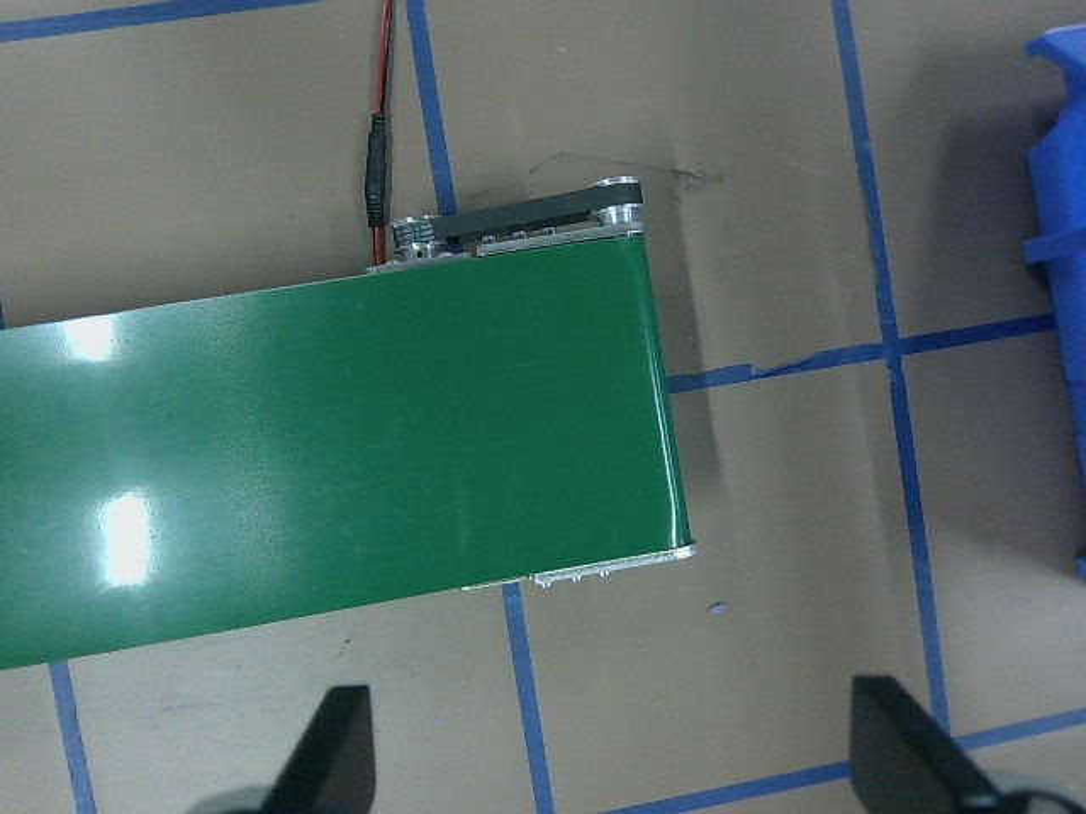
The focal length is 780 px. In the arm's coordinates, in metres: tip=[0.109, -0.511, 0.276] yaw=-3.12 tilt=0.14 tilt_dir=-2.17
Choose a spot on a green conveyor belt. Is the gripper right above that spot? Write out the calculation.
Green conveyor belt: at (324, 460)
Where the gripper would land: (539, 539)
Gap right in the picture ~ -0.098 m
Gap up in the picture ~ 0.039 m
Picture right, in the arm's axes = (cos(yaw), sin(yaw)) = (cos(-3.12), sin(-3.12)) = (-1.000, -0.022)
Picture up, in the arm's axes = (-sin(yaw), cos(yaw)) = (0.022, -1.000)
Move = gap right * picture right + gap up * picture up = -0.098 * (-1.000, -0.022) + 0.039 * (0.022, -1.000) = (0.099, -0.037) m
Target = tip + move = (0.109, -0.511) + (0.099, -0.037) = (0.208, -0.548) m
Distance to move = sqrt(0.099**2 + (-0.037)**2) = 0.106 m
Lined up (within 0.02 m)? 0.106 >= 0.02, so no
